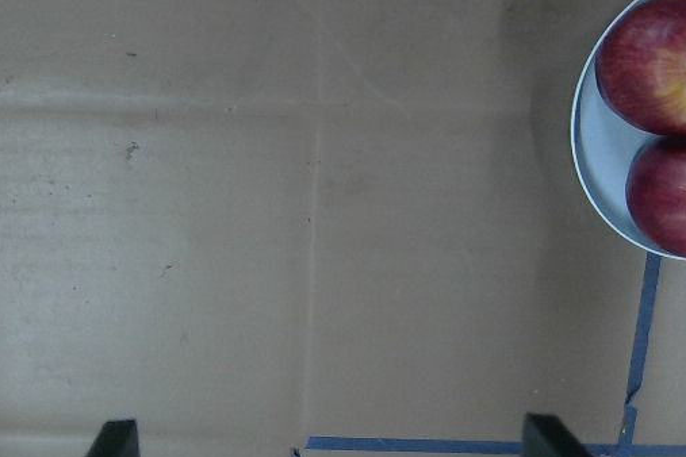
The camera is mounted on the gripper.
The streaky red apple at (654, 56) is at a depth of 0.33 metres.
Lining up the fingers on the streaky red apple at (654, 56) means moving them 0.18 metres right and 0.12 metres up.
